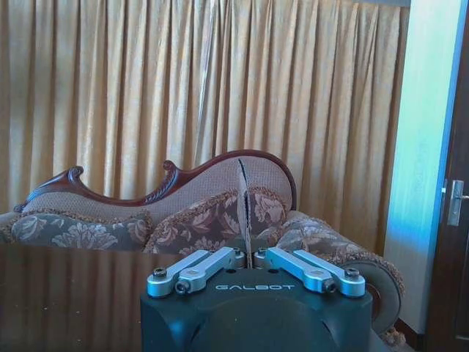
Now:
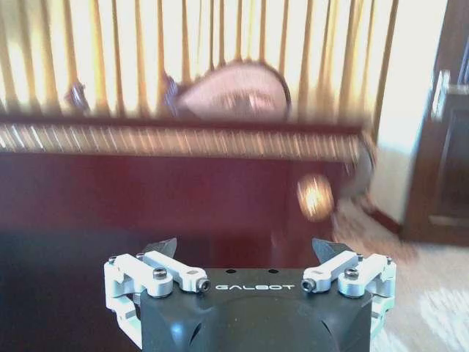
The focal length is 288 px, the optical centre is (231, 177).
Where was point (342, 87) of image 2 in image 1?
[345, 174]
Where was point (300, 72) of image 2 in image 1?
[303, 159]
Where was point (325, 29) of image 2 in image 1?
[327, 119]
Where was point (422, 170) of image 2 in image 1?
[442, 280]
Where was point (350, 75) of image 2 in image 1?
[353, 162]
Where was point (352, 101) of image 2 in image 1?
[355, 188]
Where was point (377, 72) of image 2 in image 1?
[380, 161]
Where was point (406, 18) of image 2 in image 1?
[408, 118]
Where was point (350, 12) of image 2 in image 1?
[351, 105]
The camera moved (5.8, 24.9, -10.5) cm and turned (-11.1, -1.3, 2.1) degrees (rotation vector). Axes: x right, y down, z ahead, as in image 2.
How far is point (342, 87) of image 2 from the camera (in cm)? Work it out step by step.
Match in image 1: (345, 174)
Lens distortion: small
Without the rotation = (345, 174) rotated by (11.1, 1.3, -2.1) degrees = (354, 113)
Shift in y = 113 - 87 = 26 px
Pixels from centre = 113 - 177 = -64 px
Depth = (focal length * move down - pixels from centre * move ahead) / shift = (288 * 24.9 - (-64) * (-10.5)) / 26 = (7171.2 - 672) / 26 = 6499.2 / 26 = 250.0 cm
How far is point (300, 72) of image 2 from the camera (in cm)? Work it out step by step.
Match in image 1: (303, 159)
Lens distortion: small
Without the rotation = (303, 159) rotated by (11.1, 1.3, -2.1) degrees = (311, 98)
Shift in y = 98 - 72 = 26 px
Pixels from centre = 98 - 177 = -79 px
Depth = (focal length * move down - pixels from centre * move ahead) / shift = (288 * 24.9 - (-79) * (-10.5)) / 26 = (7171.2 - 829.5) / 26 = 6341.7 / 26 = 243.9 cm
